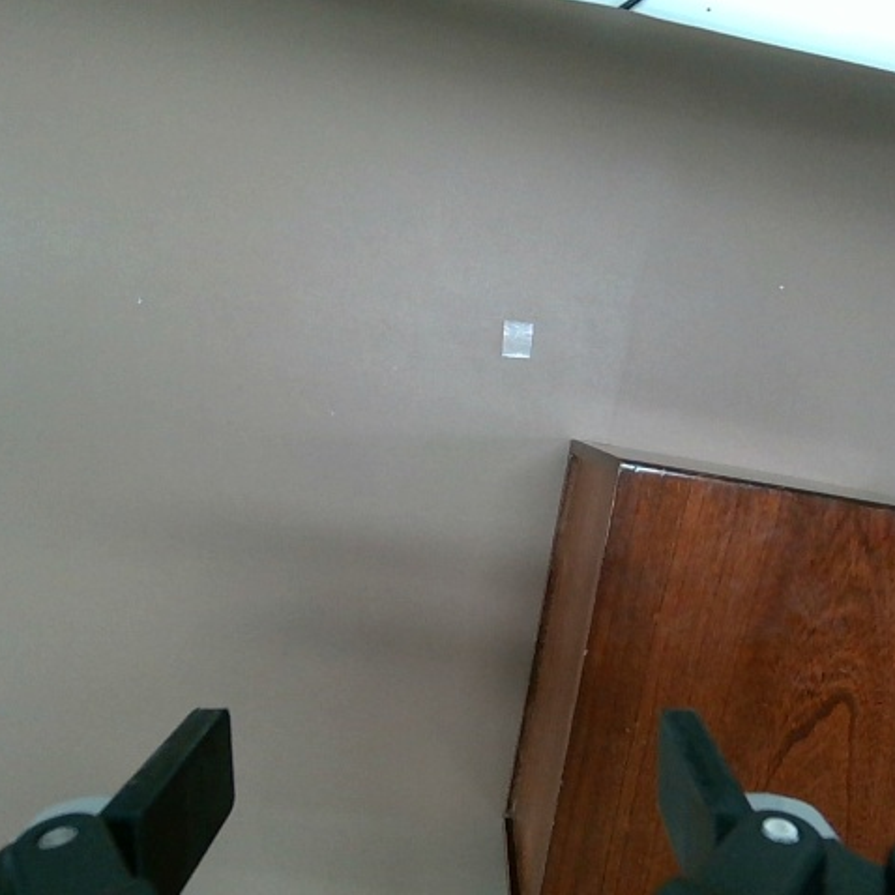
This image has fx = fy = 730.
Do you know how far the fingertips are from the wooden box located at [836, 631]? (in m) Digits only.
0.339
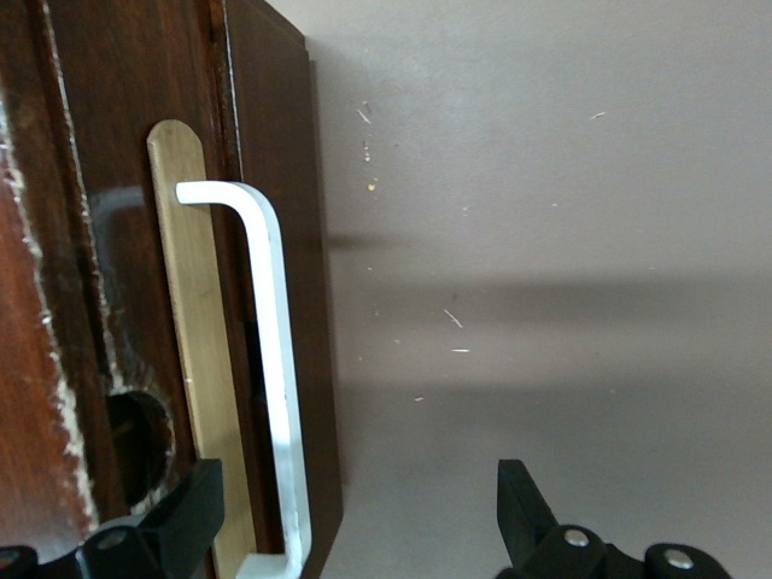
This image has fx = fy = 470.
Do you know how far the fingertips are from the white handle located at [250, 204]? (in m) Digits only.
0.099
